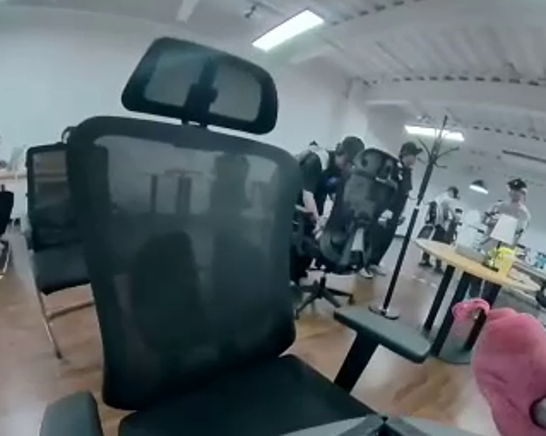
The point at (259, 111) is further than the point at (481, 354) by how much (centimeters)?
55.2 cm.

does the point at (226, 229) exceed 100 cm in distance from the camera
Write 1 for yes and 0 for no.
0

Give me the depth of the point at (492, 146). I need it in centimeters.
410.9 cm.

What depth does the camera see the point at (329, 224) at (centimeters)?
169.1 cm.

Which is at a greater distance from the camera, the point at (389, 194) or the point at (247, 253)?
The point at (389, 194).

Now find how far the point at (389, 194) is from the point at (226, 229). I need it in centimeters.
141.8 cm.

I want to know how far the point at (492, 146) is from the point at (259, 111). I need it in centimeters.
561.5 cm.

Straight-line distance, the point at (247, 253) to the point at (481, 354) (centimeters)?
52.8 cm.

